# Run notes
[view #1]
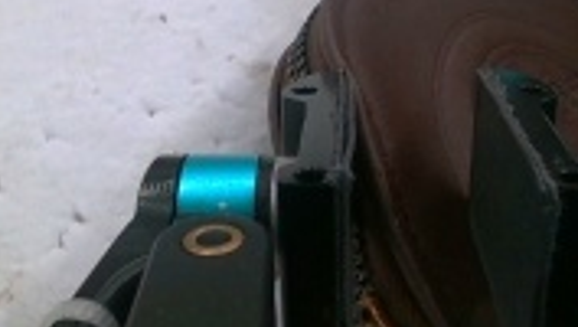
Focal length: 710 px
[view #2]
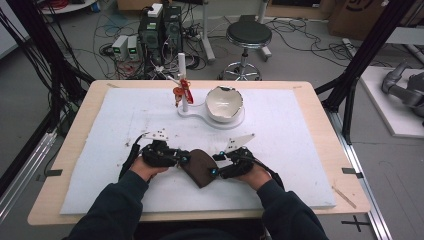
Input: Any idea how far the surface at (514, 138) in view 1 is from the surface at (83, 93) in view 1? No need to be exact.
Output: ~0.10 metres
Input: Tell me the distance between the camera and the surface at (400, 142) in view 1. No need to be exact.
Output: ~0.10 metres
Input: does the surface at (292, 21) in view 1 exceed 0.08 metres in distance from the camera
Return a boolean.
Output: True
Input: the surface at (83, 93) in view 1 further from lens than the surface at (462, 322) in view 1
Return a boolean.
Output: True
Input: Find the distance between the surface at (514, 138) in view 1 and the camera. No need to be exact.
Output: ~0.08 metres
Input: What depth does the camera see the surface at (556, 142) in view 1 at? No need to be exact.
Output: ~0.08 metres
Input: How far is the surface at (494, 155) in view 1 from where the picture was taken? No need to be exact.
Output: ~0.09 metres
